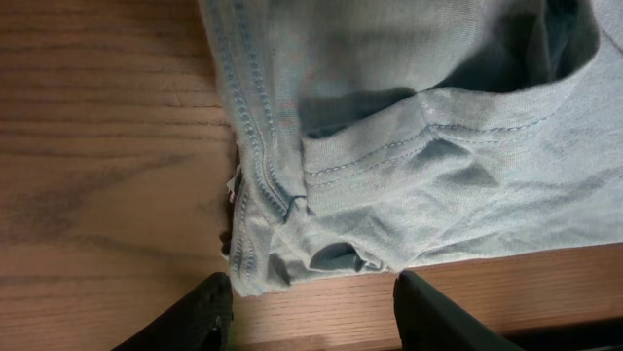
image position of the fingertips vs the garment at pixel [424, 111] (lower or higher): Lower.
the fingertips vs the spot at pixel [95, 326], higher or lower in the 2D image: Higher.
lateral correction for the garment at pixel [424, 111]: Right.
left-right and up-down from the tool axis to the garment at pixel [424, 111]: Right: 5.0 cm, up: 3.6 cm.
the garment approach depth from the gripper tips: 6.7 cm.
